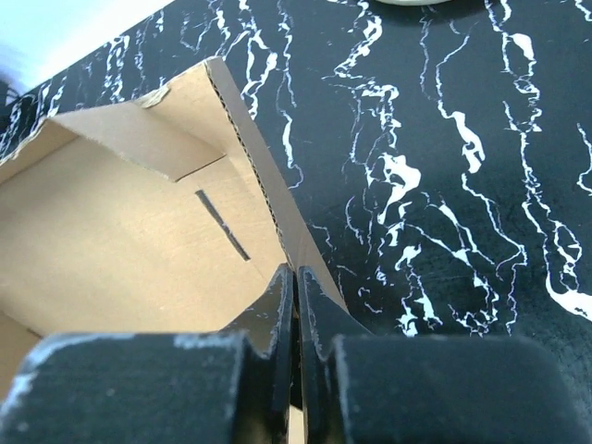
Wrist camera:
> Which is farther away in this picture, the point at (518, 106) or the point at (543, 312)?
The point at (518, 106)
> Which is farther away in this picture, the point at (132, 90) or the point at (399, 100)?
The point at (132, 90)
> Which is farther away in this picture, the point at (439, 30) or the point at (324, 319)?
The point at (439, 30)
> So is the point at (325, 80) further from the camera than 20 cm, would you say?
Yes
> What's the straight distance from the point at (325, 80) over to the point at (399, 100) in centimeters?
About 7.7 cm
